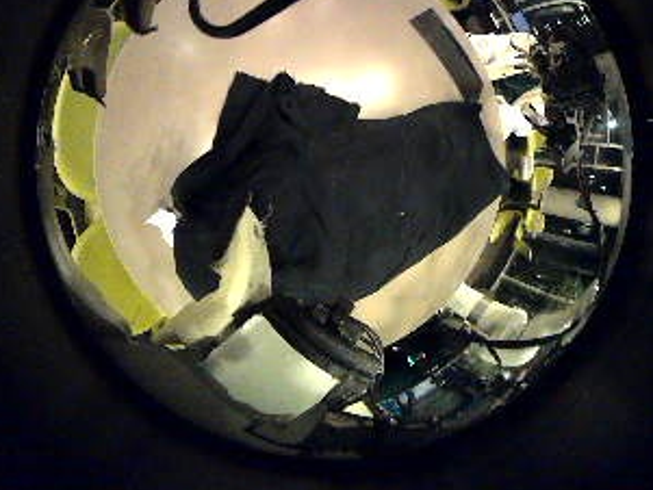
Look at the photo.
**closest to cam between the surface at (350, 87) and the surface at (391, 274)?**
the surface at (350, 87)

**What's the distance from my viewpoint to the surface at (408, 248)? Answer in cm.**
~22.7 centimetres

**How far off is the surface at (380, 31) from whoever took this picture? Answer in cm.**
~8.0 centimetres

**How far do you reckon the surface at (391, 274) is from the surface at (380, 87)? Answer in cm.**
~25.2 centimetres

**Need depth of the surface at (272, 133) from the camera. Answer in cm.**
~11.9 centimetres

**What distance separates the surface at (354, 24) from the camera? Answer in cm.**
~7.1 centimetres

